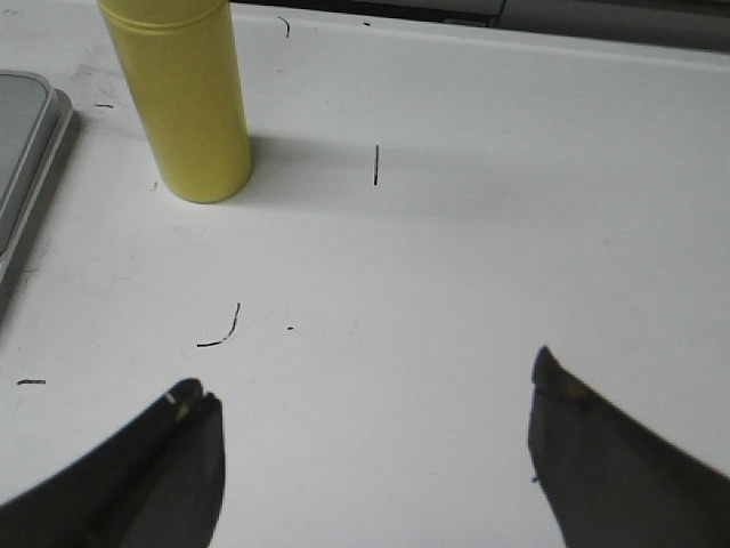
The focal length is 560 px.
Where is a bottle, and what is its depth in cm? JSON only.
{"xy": [173, 45], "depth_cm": 27.4}
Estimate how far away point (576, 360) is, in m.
0.36
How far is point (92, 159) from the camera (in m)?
0.40
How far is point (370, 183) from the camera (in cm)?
41.5
